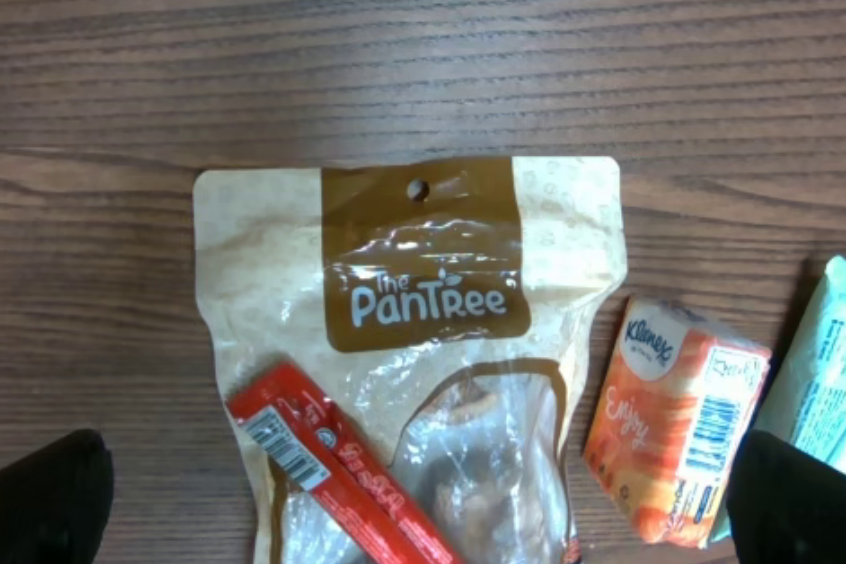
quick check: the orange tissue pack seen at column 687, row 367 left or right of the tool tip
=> Right
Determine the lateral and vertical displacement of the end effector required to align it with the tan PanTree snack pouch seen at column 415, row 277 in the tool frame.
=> Right: 2 mm / down: 23 mm
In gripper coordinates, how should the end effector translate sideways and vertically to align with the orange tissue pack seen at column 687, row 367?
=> Right: 91 mm / down: 44 mm
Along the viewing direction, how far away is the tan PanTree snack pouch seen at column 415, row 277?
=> About 202 mm
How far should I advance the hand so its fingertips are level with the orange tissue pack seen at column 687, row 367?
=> About 85 mm
